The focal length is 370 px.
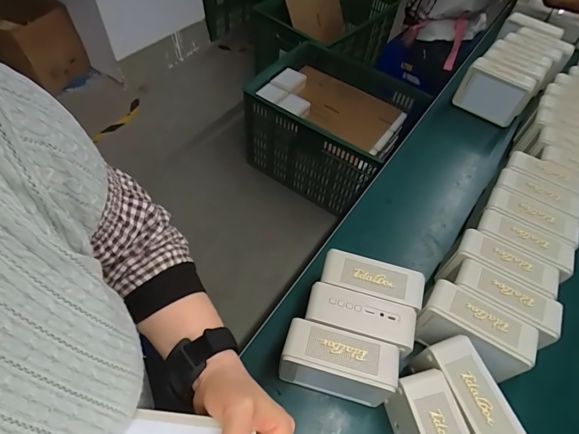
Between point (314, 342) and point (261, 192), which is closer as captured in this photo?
point (314, 342)

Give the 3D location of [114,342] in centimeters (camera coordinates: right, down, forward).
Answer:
(-12.1, 8.6, 25.2)

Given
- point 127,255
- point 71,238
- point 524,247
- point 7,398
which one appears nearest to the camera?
point 7,398

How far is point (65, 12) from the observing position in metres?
1.87

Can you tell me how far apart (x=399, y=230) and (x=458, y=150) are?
27.7cm

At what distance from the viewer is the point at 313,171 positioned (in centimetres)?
150.7

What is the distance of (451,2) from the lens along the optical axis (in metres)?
1.46

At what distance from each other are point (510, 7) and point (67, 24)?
203.9 centimetres

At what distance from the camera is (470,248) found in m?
0.53

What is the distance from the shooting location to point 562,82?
0.80 metres

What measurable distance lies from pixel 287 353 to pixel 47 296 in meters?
0.28

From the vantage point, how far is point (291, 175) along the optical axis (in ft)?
5.39

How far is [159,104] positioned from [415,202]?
5.612ft

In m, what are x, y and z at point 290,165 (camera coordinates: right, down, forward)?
(0.003, -0.225, 1.599)

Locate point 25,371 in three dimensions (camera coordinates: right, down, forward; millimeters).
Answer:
(-138, 81, 191)

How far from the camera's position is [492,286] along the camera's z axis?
1.639 ft

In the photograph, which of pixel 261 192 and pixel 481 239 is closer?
pixel 481 239

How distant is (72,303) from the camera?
224 millimetres

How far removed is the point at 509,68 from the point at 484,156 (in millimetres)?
207

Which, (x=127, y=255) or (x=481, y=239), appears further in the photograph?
(x=481, y=239)

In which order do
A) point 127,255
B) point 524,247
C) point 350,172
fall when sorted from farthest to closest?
1. point 350,172
2. point 524,247
3. point 127,255

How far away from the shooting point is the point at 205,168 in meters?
1.99

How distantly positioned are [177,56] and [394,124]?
4.732 ft
